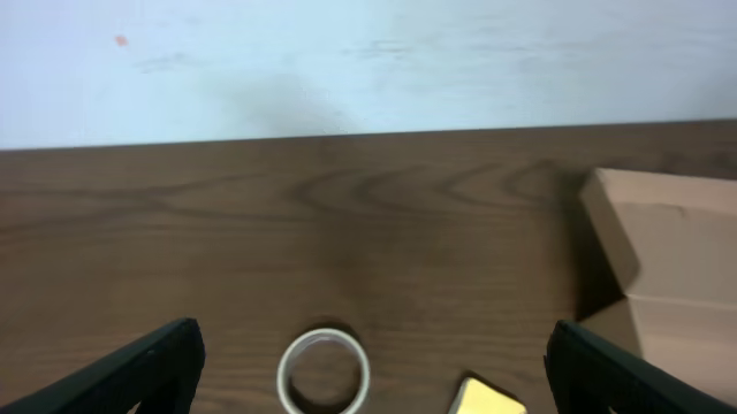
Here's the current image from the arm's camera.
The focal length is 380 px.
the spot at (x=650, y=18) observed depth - 43 cm
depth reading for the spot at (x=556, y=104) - 54 cm
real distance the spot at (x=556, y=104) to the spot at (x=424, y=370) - 41 cm
